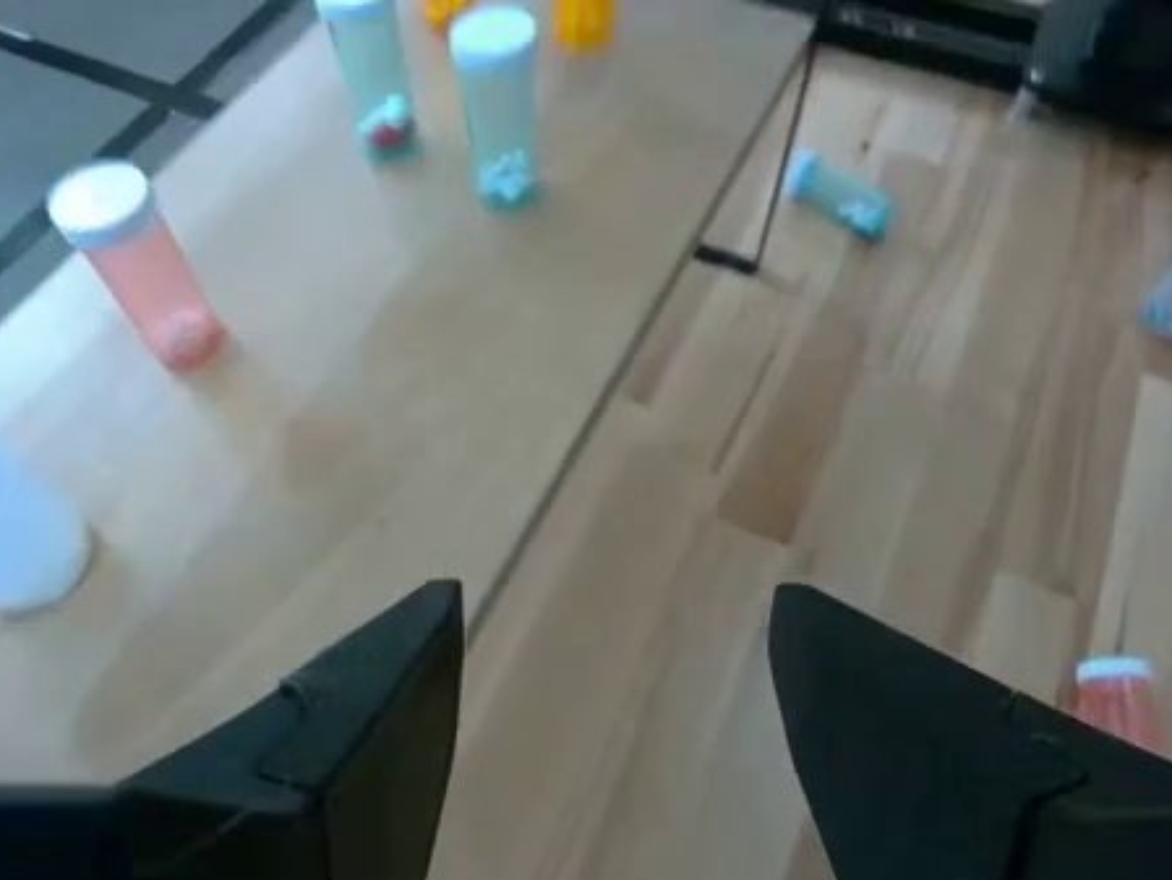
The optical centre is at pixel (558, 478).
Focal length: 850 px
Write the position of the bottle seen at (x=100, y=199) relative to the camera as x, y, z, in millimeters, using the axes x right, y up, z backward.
[-121, 74, -223]
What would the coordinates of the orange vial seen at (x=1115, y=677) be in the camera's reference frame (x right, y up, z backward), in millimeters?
[221, -79, -331]
